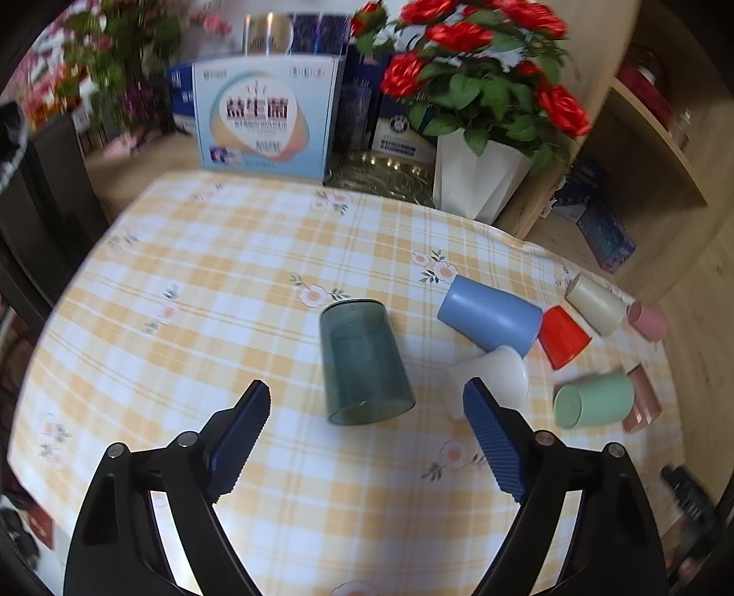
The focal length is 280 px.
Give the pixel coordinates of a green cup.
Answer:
[594, 399]

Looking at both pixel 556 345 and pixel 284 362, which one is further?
pixel 556 345

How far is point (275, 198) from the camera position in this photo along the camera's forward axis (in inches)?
15.81

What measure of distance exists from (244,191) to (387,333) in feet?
1.126

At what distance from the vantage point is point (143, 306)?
0.257 meters

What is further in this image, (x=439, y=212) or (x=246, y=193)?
(x=439, y=212)

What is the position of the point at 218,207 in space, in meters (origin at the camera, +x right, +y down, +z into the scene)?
(-0.223, -0.147, 0.371)

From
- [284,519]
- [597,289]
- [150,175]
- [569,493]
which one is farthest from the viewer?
[150,175]

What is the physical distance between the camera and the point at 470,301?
275 millimetres

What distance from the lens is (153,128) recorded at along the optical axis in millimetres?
521

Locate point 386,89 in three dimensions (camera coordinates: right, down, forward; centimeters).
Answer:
(2.8, -27.9, 28.9)

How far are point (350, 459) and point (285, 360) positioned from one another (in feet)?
0.361

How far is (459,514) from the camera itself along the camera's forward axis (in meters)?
0.196

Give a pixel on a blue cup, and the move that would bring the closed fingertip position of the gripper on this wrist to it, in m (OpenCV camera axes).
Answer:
(491,317), offset (0.127, -0.022, 0.134)

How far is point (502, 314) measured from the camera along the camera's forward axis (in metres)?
0.262

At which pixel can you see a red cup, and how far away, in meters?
[562,337], 0.284 meters

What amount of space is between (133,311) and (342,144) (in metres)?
0.533

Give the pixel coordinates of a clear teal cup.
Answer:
(363, 362)

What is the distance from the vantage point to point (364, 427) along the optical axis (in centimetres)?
23.6

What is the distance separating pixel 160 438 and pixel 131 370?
0.082m

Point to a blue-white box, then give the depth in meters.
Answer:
(266,115), 0.393 meters

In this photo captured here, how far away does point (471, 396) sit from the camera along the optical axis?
10.1cm

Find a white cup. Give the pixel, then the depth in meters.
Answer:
(498, 374), 0.226 meters
